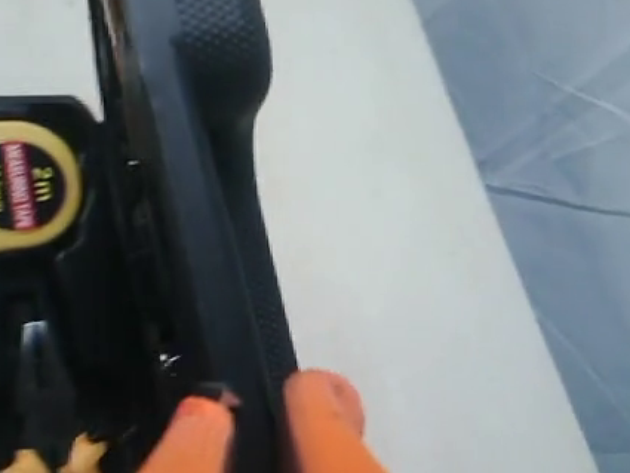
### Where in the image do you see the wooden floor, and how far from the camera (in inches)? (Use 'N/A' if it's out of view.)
N/A

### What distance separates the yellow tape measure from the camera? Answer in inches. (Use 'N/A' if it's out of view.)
11.0

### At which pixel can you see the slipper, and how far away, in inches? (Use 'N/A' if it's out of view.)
N/A

